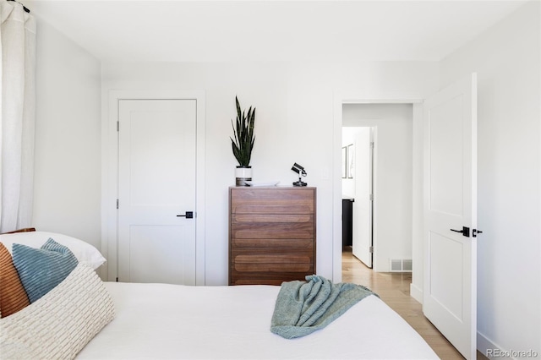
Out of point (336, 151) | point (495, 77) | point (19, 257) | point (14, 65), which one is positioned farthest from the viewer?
point (336, 151)

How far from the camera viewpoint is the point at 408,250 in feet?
12.2

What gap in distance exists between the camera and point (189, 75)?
2688mm

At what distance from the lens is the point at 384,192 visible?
373 cm

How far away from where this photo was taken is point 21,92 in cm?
167

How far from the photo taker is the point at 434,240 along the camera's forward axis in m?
2.40

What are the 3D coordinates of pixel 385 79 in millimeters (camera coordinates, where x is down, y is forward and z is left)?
(-967, 2656, -1097)

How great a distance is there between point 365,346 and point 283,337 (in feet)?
1.02

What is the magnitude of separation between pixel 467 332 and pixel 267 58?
2.72m

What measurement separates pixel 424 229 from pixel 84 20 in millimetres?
3239

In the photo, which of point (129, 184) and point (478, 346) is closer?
point (478, 346)

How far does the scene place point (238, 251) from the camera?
2.29 meters

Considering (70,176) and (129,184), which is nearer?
(70,176)

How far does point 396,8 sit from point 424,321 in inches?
101

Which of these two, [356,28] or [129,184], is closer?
[356,28]

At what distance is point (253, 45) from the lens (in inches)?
92.7

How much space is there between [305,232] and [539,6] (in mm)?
2102

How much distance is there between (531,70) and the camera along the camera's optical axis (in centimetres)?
174

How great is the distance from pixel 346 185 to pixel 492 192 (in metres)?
2.94

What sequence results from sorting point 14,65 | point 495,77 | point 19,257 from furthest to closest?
point 495,77
point 14,65
point 19,257

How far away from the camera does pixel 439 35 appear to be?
218cm

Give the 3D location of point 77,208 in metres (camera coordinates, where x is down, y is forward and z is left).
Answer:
(0.24, 2.33, 1.63)

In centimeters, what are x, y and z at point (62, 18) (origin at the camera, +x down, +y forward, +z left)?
(-115, 197, 148)
